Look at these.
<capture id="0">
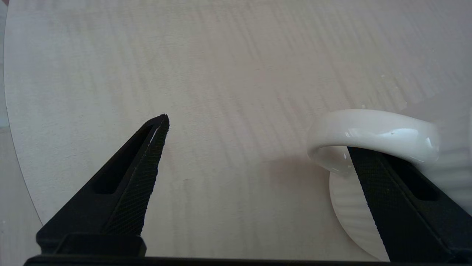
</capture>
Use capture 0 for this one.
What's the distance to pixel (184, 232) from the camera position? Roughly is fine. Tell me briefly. Approximately 141 mm.
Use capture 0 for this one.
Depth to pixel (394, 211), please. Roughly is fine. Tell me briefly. Roughly 82 mm from the viewpoint.
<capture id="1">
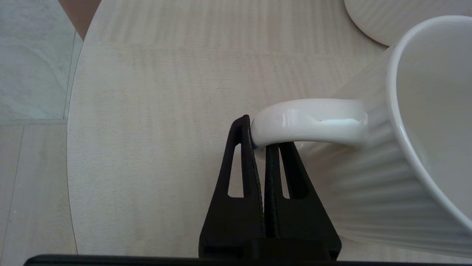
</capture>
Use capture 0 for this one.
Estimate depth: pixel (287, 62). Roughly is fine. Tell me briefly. Depth: 187 mm.
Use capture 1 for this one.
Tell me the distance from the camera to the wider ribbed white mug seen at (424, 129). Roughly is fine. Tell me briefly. Estimated at 150 mm.
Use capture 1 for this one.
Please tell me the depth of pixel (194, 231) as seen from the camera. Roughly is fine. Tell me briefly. Somewhere near 140 mm.
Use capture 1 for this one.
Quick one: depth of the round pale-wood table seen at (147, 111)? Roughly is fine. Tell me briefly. 158 mm from the camera.
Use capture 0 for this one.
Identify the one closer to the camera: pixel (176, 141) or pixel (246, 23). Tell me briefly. Should be pixel (176, 141).
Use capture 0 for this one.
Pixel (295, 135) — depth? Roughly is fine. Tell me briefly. Around 171 mm.
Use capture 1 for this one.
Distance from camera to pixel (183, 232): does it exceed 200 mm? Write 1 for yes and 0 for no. 0
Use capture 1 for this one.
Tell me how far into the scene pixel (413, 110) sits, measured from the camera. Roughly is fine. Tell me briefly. Looks like 142 mm.
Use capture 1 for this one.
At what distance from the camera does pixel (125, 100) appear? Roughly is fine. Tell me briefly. Looks like 158 mm.
